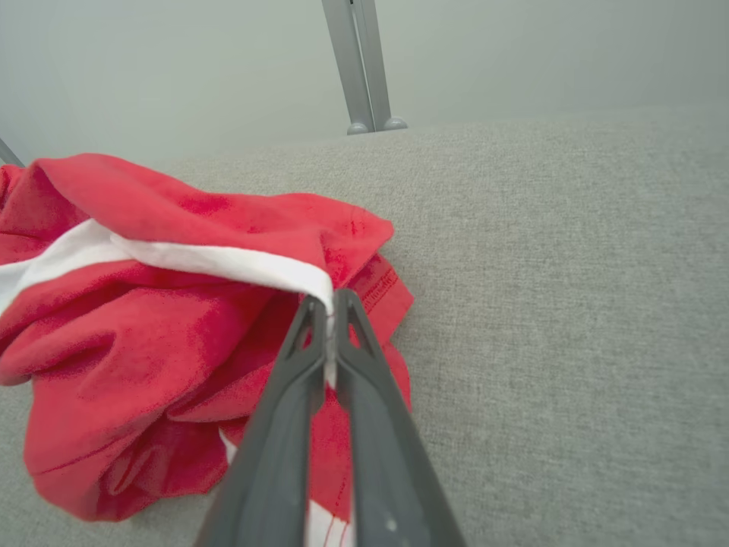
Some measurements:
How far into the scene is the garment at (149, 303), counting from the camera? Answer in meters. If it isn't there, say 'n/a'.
0.129
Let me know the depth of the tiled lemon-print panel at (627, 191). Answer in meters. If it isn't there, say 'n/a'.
n/a
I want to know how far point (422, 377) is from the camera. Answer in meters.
0.166
